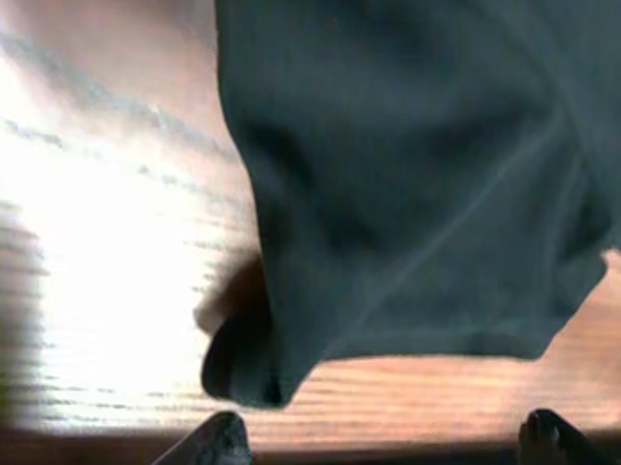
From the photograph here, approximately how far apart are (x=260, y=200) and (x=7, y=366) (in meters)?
0.09

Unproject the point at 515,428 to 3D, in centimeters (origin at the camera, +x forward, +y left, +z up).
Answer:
(29.2, -10.8, -10.4)

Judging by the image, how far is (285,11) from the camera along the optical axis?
5.84 inches

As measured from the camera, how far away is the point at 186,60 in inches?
5.83

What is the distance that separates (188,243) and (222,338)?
3.9 centimetres

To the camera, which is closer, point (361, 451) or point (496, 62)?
point (496, 62)

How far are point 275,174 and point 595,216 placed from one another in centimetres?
13.8

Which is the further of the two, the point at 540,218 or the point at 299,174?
the point at 540,218

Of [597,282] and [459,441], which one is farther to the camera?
[459,441]

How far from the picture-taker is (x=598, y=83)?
19.3 cm

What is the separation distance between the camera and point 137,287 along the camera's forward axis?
0.18 metres

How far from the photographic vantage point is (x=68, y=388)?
187mm

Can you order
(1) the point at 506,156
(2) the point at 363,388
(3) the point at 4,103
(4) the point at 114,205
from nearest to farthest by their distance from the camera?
(3) the point at 4,103 < (4) the point at 114,205 < (1) the point at 506,156 < (2) the point at 363,388

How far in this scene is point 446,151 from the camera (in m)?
0.18

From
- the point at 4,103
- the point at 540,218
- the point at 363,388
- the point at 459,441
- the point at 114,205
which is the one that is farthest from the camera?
the point at 459,441

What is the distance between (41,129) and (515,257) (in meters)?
0.16

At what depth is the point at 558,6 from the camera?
0.561 ft

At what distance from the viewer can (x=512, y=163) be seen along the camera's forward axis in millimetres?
190

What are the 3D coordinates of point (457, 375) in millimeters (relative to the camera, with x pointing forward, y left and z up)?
(251, -66, -64)

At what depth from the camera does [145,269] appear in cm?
17.5

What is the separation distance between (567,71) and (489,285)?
8.3 cm

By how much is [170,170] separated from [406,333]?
10.7 cm

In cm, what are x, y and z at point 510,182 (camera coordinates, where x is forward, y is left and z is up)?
(20.1, -7.2, 1.8)
